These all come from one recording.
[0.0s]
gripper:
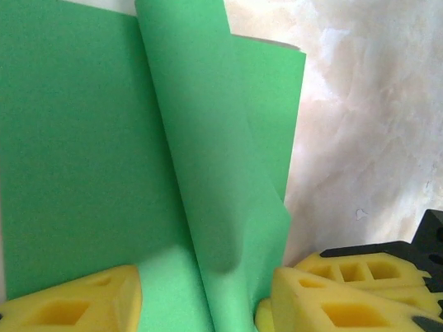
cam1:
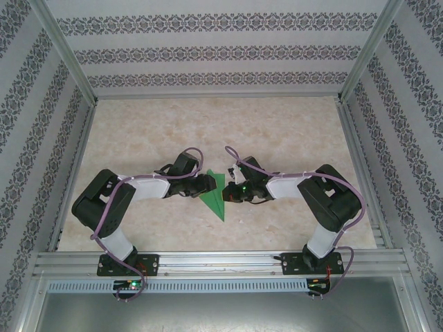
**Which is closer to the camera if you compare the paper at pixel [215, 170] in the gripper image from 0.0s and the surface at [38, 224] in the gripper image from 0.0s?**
surface at [38, 224] in the gripper image from 0.0s

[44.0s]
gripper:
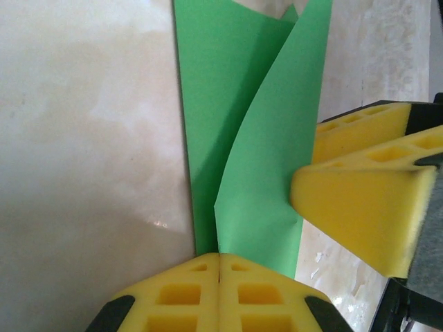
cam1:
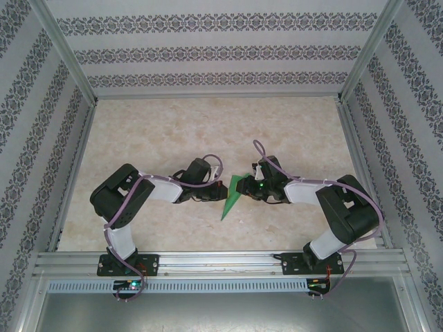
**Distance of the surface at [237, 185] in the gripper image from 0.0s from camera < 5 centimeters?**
No.

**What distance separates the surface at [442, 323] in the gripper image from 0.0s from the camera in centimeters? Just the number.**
6.5

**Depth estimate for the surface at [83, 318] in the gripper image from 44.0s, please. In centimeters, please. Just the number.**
6.8

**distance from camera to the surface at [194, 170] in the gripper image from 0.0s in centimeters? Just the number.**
9.4

